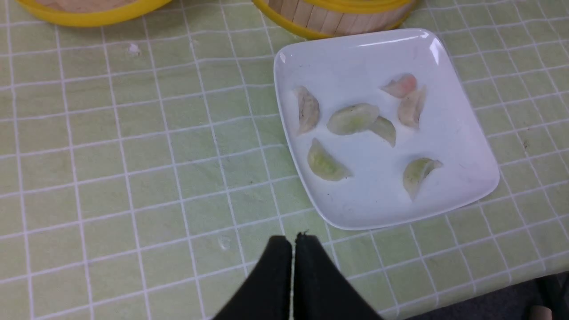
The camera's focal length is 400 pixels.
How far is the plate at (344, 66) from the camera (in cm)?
48.7
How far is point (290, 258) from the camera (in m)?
0.099
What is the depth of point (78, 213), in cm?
39.1
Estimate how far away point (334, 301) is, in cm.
7.9
